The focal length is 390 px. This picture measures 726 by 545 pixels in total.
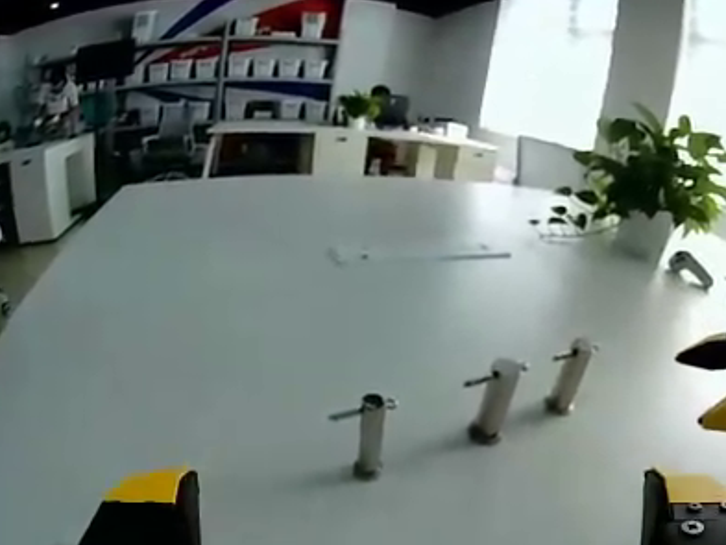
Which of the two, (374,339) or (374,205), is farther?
(374,205)

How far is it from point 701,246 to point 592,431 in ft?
4.262

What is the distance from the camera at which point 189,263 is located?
0.490 meters

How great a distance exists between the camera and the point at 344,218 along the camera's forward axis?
2.346 feet

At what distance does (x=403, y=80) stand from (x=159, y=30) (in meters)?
3.575

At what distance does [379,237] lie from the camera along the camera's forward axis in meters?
0.637

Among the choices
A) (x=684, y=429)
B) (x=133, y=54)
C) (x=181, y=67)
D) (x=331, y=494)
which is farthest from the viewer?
(x=181, y=67)

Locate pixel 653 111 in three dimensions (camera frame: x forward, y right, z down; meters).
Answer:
(1.987, 1.932, -1.173)

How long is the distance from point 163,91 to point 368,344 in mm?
5176

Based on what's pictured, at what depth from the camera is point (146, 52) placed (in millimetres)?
4060

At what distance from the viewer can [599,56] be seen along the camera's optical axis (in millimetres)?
2512

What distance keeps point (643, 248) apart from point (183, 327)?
0.883 m

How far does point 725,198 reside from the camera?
21.54 inches

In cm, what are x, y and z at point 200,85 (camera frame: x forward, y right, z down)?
(425.8, -210.2, -236.0)

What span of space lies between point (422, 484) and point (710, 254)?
1.372m

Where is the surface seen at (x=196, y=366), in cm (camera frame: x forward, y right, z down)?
(30.6, -14.3, 7.7)

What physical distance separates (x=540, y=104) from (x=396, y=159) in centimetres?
164.0

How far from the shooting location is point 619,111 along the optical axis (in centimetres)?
225.5

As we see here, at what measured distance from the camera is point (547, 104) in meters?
3.170

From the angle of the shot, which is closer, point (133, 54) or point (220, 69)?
point (133, 54)

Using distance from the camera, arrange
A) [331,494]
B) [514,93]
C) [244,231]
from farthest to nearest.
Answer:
[514,93] → [244,231] → [331,494]

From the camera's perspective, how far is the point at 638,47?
1.982 m

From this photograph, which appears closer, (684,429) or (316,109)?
(684,429)
